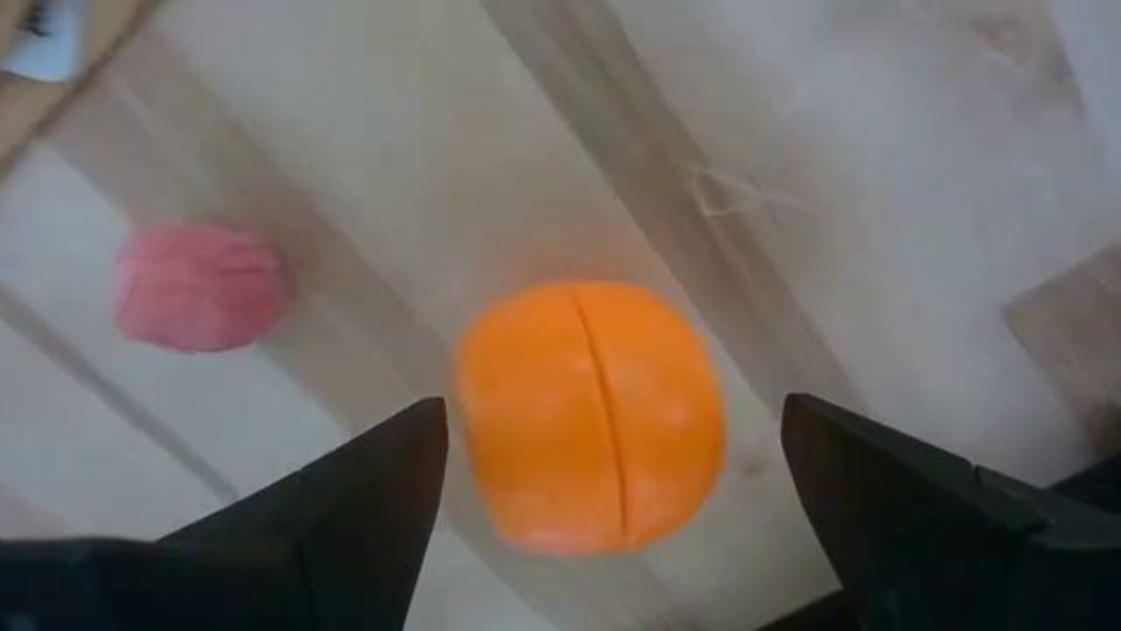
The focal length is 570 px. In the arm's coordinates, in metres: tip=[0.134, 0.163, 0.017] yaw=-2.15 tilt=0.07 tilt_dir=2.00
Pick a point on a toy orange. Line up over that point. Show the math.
Toy orange: at (585, 377)
Going straight down, the gripper lands at: (618, 416)
Offset right in the image ≈ -0.006 m
Offset up in the image ≈ 0.015 m
Image right, in the arm's axes = (cos(yaw), sin(yaw)) = (cos(-2.15), sin(-2.15)) = (-0.547, -0.837)
Image up, in the arm's axes = (-sin(yaw), cos(yaw)) = (0.837, -0.547)
Move = offset right × image right + offset up × image up = -0.006 × (-0.547, -0.837) + 0.015 × (0.837, -0.547) = (0.016, -0.003) m
Target = tip + move = (0.134, 0.163) + (0.016, -0.003) = (0.150, 0.160) m
Length of the move = √(0.016² + (-0.003)²) = 0.016 m
Lined up already (within 0.02 m)? 0.016 < 0.02, so yes
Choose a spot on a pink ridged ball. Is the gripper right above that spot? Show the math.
Pink ridged ball: at (200, 277)
Going straight down, the gripper lands at: (618, 416)
Offset right in the image ≈ -0.082 m
Offset up in the image ≈ 0.024 m
Image right, in the arm's axes = (cos(yaw), sin(yaw)) = (cos(-2.15), sin(-2.15)) = (-0.547, -0.837)
Image up, in the arm's axes = (-sin(yaw), cos(yaw)) = (0.837, -0.547)
Move = offset right × image right + offset up × image up = -0.082 × (-0.547, -0.837) + 0.024 × (0.837, -0.547) = (0.065, 0.056) m
Target = tip + move = (0.134, 0.163) + (0.065, 0.056) = (0.199, 0.219) m
Length of the move = √(0.065² + 0.056²) = 0.086 m
Lined up (within 0.02 m)? 0.086 ≥ 0.02, so no
